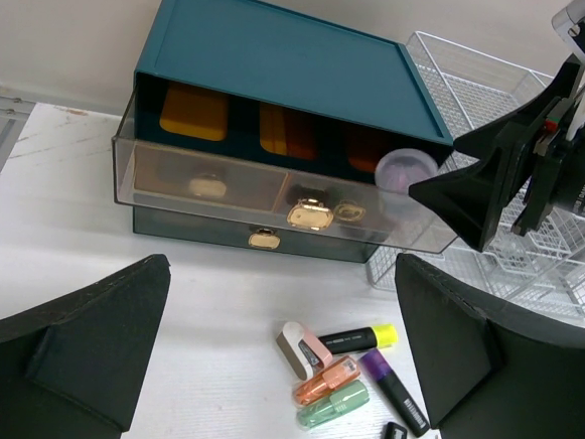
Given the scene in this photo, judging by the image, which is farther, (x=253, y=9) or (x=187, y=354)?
(x=253, y=9)

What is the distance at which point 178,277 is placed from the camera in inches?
18.87

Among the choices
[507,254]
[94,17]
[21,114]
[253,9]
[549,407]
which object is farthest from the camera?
[507,254]

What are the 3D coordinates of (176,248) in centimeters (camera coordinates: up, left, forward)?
(-3.7, 14.8, 50.5)

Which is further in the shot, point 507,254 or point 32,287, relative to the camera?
point 507,254

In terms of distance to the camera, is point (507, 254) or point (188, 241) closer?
point (188, 241)

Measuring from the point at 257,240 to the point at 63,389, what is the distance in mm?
414

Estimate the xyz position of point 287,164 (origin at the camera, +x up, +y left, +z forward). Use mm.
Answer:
(60, 5, 431)

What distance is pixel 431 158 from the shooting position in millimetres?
411

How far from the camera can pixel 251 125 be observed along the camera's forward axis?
0.455 m

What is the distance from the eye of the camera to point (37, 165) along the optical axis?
0.524m

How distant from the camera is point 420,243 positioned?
1.532 ft

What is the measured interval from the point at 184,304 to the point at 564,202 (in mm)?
382

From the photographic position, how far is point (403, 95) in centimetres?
46.2

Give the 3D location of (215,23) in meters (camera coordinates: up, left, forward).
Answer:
(0.216, 0.085, 0.433)

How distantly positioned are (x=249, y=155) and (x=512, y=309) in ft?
1.170

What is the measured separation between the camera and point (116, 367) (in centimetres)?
10.5

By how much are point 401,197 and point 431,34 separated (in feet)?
1.188

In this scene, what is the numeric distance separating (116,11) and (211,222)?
1.097 ft

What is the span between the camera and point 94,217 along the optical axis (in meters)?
0.497

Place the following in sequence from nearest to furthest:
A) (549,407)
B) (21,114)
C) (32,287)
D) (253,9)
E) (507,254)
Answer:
(549,407)
(32,287)
(253,9)
(21,114)
(507,254)

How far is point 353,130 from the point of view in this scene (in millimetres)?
515

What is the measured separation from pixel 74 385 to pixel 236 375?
364 millimetres
